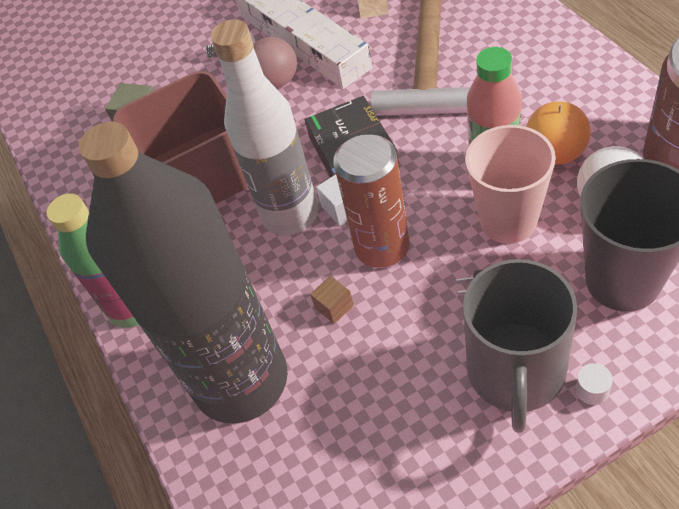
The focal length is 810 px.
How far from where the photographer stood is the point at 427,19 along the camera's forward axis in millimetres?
919

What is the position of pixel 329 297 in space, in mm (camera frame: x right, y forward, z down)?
(-9, 728, 38)

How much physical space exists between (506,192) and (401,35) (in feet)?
1.12

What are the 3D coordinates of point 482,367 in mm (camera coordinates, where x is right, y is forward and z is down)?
(111, 631, 88)

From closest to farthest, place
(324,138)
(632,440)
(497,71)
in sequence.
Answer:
(632,440) → (497,71) → (324,138)

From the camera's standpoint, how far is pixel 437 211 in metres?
0.80

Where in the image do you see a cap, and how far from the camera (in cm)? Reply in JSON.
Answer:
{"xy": [593, 383], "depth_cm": 64.8}

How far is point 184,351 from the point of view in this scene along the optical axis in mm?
593

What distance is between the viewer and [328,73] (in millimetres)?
918

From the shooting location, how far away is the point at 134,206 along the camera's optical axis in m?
0.49

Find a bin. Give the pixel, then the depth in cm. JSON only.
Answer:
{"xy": [185, 127], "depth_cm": 88.4}

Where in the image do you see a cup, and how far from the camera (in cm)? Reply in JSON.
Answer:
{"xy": [633, 220], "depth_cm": 70.3}

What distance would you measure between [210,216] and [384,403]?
0.25 metres

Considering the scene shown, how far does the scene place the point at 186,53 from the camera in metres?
0.99

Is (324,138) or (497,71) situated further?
(324,138)

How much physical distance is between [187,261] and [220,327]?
81mm

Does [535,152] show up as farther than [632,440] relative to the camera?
Yes

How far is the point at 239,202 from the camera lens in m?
0.84

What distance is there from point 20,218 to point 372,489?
4.693 feet

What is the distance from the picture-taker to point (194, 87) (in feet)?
2.80
